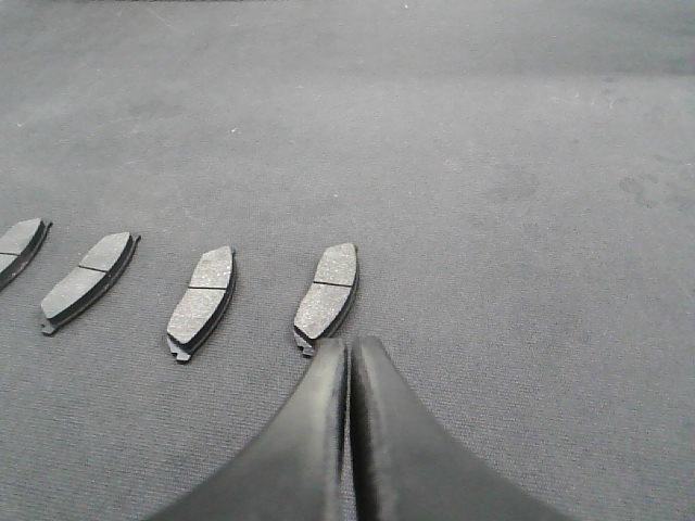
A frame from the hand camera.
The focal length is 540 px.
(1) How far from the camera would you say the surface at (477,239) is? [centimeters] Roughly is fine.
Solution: Somewhere near 46 cm.
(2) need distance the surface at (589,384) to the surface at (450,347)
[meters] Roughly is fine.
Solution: approx 0.09 m
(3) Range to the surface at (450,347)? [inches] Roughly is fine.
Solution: Maybe 15 in.
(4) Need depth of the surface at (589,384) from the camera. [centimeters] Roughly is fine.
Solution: 35 cm.
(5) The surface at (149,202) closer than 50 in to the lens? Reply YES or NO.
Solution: YES.
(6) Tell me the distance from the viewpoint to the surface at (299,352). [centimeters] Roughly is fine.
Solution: I'd say 39 cm.
